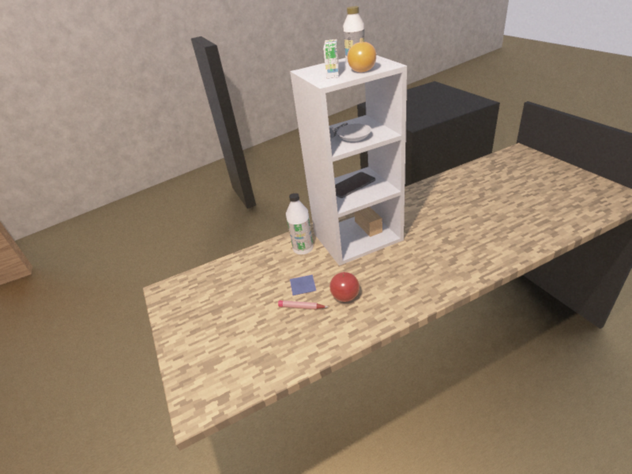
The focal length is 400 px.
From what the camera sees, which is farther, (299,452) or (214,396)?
(299,452)

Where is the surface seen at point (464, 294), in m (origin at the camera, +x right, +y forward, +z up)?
(0.402, 1.098, -0.155)

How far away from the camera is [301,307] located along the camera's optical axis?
1118 mm

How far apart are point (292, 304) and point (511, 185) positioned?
0.943m

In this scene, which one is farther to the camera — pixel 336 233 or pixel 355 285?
pixel 336 233

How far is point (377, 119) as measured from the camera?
3.862 feet

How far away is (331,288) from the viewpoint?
1103 millimetres

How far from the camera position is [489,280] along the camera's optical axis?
3.695 feet

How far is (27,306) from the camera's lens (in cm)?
224.4

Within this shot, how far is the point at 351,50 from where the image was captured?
0.951 metres

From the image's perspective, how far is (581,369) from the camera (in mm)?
1570

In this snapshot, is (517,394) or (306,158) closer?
(306,158)

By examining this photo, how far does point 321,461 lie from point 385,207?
90.8cm

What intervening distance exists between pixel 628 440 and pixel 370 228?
3.667 feet

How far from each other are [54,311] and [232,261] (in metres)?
1.457

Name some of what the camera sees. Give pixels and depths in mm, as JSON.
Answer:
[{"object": "marker", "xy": [300, 305], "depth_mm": 1116}, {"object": "tile", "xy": [302, 284], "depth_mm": 1197}, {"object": "bottle", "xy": [353, 28], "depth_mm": 1009}, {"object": "block", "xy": [369, 221], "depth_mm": 1293}]

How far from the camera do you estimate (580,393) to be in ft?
4.902

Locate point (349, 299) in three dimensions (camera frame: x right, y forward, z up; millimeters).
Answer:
(91, 1099, -170)
